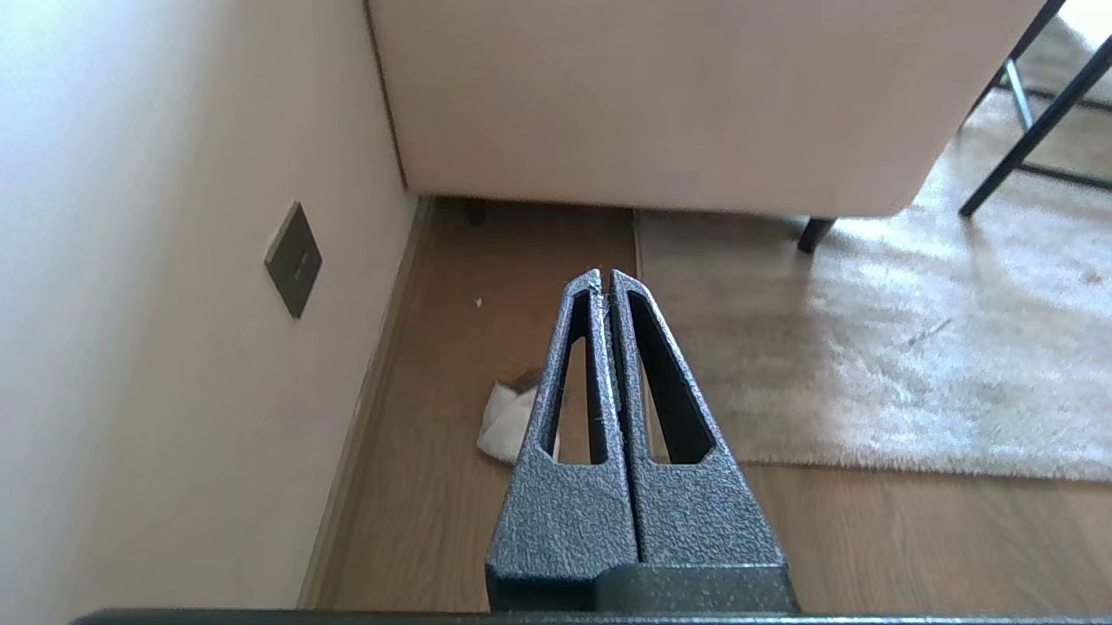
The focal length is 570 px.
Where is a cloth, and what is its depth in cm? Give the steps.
Position in the image: (508, 422)
Edges: (494, 458), (514, 389)
Size in pixels = sqrt((514 - 494)**2 + (458 - 389)**2) = 72 px
Physical size ~ 10.1 cm
Depth = focal length * physical size / size in pixels = 570 * 10.1 / 72 = 80.0 cm
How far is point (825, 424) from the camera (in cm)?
86.8
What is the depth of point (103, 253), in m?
0.317
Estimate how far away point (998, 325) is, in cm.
100.5
